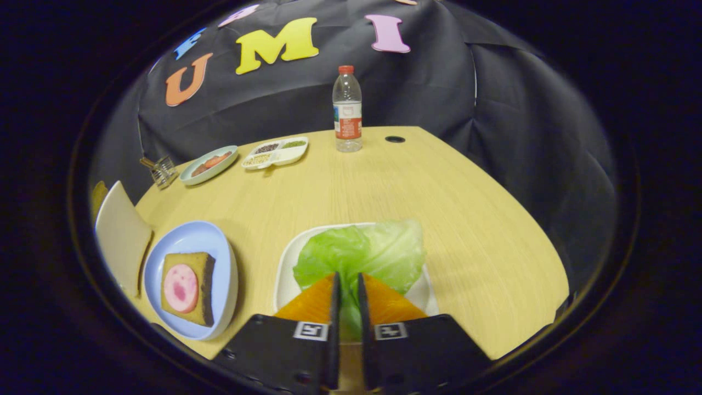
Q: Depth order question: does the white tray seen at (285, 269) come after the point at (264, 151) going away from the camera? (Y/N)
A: N
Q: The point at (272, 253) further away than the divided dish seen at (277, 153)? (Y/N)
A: N
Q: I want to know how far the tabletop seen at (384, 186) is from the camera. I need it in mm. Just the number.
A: 294
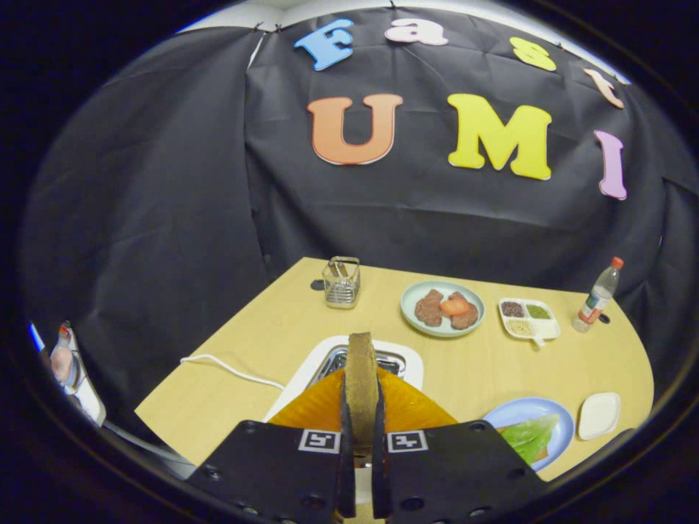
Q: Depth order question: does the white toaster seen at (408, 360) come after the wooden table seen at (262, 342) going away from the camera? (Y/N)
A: N
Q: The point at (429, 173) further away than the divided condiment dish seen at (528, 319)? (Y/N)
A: Y
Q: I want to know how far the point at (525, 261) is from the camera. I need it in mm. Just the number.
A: 669
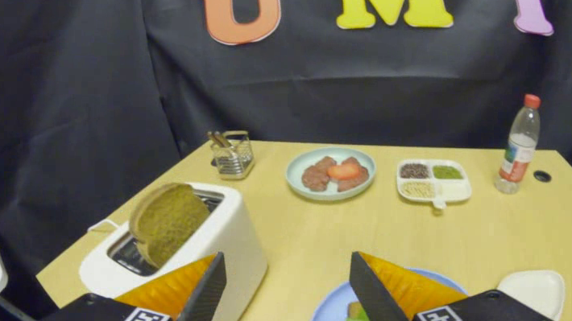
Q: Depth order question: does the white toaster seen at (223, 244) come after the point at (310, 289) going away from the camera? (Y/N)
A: N
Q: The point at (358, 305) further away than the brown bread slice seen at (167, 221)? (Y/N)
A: Y
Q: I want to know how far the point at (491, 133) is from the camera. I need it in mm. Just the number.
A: 661
